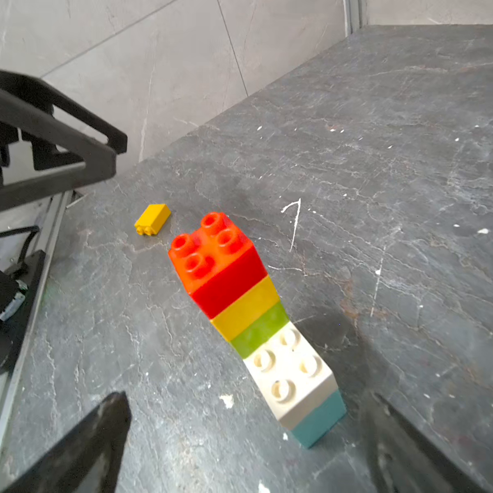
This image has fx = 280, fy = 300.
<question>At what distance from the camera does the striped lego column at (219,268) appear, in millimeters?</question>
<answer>111</answer>
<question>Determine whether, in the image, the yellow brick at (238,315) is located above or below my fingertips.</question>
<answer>above</answer>
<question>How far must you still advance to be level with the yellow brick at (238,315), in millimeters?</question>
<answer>37</answer>
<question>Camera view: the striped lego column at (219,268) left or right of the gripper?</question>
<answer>left</answer>
